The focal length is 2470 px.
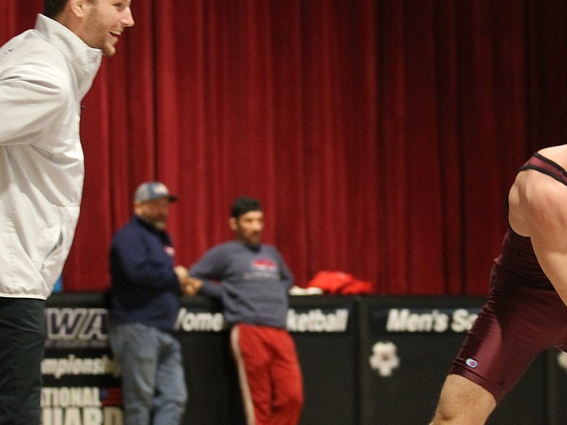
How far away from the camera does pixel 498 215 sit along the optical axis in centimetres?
2099

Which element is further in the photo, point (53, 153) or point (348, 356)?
point (348, 356)

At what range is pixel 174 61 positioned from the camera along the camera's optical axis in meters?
18.8

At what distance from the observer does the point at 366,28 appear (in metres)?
20.2

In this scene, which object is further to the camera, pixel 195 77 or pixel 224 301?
pixel 195 77

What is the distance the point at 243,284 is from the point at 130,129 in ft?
10.7

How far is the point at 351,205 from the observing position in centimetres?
2003

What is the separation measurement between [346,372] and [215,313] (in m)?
1.05

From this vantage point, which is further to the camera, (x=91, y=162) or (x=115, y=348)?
(x=91, y=162)

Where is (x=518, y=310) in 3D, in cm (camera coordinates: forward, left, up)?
(798, -76, -32)

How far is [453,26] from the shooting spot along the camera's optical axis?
20723mm

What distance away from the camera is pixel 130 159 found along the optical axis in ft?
60.3

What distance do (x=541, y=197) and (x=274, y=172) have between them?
40.1ft

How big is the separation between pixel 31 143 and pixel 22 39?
35cm

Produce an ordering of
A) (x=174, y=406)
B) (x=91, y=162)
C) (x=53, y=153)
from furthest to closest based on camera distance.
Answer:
(x=91, y=162), (x=174, y=406), (x=53, y=153)

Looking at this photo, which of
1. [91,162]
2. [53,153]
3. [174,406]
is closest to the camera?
[53,153]

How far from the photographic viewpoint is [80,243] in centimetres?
1784

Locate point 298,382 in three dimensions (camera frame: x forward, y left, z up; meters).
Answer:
(15.36, -0.09, -1.06)

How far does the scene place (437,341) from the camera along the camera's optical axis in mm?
16557

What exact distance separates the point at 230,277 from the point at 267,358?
63cm

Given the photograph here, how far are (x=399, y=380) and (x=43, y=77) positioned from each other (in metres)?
10.2

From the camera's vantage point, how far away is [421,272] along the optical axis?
67.1 feet

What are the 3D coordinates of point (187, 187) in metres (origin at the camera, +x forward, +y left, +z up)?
(18.81, 0.73, 0.19)
